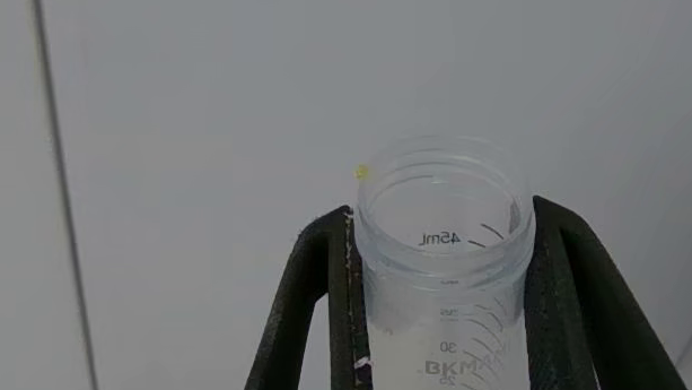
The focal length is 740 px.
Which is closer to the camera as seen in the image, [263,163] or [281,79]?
[281,79]

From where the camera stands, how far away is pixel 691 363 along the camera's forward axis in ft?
1.62

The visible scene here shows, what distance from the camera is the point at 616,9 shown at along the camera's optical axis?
1.134 feet

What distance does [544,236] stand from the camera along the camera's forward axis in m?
0.15

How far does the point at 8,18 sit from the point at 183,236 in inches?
5.46

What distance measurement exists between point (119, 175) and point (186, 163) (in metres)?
0.04

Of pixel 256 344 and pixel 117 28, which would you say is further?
pixel 256 344

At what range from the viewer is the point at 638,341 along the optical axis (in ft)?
0.40

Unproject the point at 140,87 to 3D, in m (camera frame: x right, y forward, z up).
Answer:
(-0.097, 0.362, 0.050)

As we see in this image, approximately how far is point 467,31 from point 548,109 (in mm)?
62

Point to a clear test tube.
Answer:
(441, 378)

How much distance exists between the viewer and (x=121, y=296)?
1.445 ft

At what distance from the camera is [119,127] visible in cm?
37.4

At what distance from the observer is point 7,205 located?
1.312 feet

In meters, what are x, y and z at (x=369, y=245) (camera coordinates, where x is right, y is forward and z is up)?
(0.005, 0.148, -0.010)

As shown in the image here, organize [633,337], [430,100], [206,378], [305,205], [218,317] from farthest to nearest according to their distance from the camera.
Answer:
1. [206,378]
2. [218,317]
3. [305,205]
4. [430,100]
5. [633,337]

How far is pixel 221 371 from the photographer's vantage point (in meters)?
0.48

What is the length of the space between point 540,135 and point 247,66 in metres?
0.15
